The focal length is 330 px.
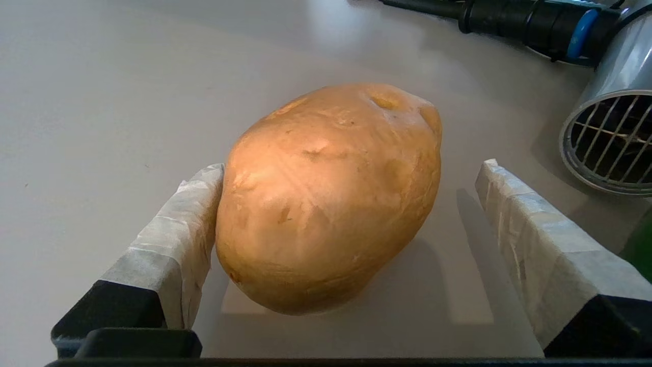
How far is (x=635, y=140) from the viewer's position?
141 mm

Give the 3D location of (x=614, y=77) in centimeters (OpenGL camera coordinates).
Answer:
(12.7, 4.7, -14.4)

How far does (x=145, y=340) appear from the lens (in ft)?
0.183

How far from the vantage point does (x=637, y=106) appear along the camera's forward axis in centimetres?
13.8

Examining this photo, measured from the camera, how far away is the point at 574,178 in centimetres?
17.3

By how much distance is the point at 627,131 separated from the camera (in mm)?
146

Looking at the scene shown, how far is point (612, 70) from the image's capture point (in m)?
0.153

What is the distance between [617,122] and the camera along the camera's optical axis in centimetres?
14.6

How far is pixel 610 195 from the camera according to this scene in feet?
0.546

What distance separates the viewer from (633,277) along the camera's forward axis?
0.072m
